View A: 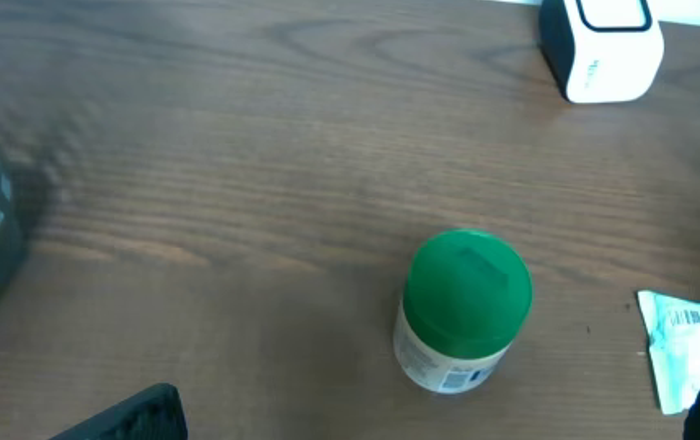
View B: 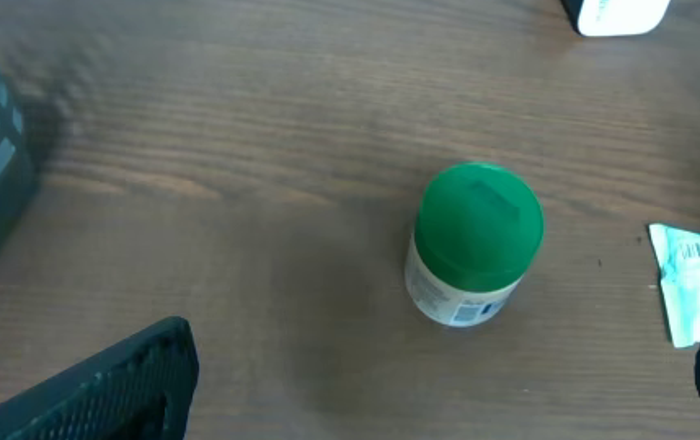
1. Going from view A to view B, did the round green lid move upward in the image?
Yes.
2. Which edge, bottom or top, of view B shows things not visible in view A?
Bottom.
